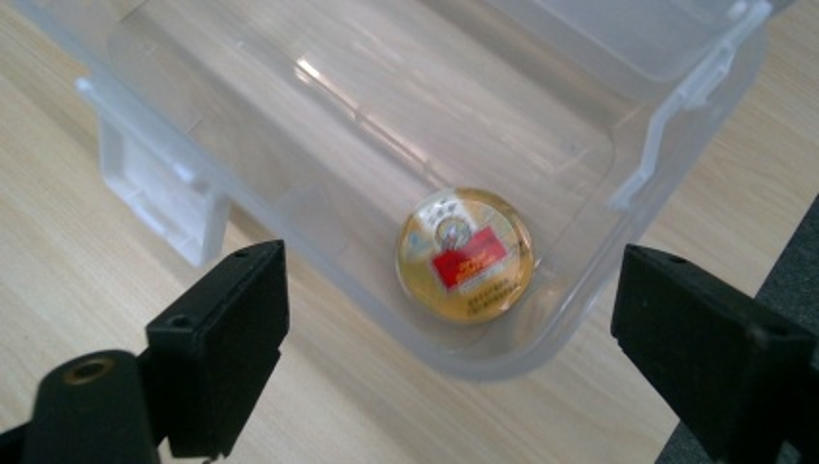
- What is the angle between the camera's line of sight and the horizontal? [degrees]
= 75
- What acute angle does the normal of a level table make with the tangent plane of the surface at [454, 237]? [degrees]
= 82
